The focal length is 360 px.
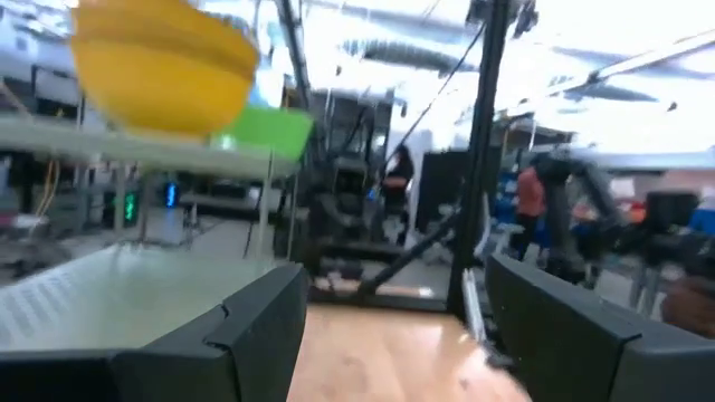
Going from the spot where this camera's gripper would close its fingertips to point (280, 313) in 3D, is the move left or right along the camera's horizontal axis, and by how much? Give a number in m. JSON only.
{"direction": "left", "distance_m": 0.028}

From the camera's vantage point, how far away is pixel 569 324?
2.69 inches

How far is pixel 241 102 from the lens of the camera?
26.5 centimetres

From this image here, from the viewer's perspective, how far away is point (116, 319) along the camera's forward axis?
274 millimetres

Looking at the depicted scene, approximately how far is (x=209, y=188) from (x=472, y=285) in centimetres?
83.2

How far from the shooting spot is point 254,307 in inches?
2.86

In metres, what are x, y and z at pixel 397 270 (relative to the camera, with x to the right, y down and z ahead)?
(0.079, 0.143, 0.781)

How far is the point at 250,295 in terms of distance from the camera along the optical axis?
0.257 ft

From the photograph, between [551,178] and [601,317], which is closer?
[601,317]

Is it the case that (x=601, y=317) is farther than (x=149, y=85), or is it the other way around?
(x=149, y=85)

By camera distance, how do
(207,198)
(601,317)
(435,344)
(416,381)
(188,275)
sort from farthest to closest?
(207,198) → (435,344) → (416,381) → (188,275) → (601,317)

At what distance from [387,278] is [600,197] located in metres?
0.485

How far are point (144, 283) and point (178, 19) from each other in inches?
10.04

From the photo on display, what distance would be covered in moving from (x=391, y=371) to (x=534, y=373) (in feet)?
1.650

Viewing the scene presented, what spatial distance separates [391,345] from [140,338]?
1.481 ft

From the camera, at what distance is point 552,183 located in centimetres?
81.3

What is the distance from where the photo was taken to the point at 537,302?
0.078 meters

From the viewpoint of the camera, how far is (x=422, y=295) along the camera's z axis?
0.879 metres

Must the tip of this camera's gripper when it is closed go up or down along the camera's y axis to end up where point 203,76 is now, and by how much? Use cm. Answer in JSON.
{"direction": "up", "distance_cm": 10.1}

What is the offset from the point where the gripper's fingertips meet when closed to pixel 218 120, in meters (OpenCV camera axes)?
(-0.110, -0.079, 0.144)

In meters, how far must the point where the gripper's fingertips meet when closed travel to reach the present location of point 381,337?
0.584

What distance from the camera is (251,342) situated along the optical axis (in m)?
0.067

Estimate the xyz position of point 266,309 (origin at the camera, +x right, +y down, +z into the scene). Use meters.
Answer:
(-0.019, 0.021, 0.073)

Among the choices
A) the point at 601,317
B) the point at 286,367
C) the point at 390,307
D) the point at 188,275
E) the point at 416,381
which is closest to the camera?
the point at 601,317

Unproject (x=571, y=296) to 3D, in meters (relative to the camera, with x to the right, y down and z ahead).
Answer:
(0.044, 0.019, 0.074)

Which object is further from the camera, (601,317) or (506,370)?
(506,370)

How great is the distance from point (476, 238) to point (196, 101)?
2.184 ft
